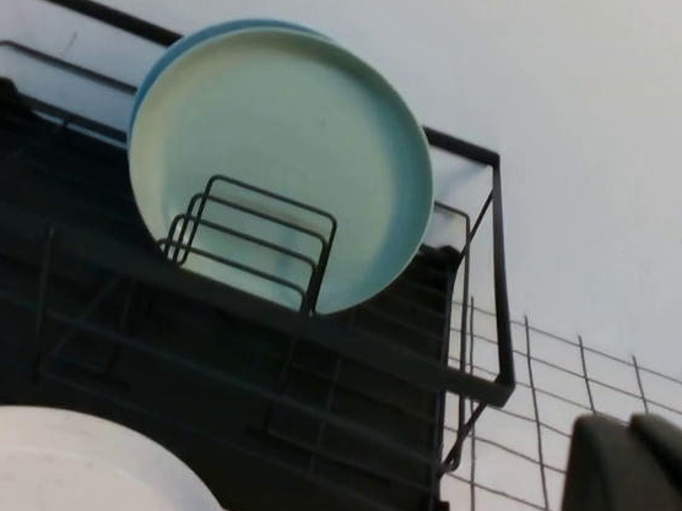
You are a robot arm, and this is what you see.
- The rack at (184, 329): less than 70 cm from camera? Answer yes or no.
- yes
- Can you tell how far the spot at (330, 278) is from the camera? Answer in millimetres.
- 476 mm
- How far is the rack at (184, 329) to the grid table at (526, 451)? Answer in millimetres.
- 247 mm
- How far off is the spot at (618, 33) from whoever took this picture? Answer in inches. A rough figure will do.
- 20 in
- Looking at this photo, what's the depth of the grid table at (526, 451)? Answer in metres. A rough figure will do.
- 0.51 m
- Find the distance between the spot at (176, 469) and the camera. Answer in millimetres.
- 362 mm
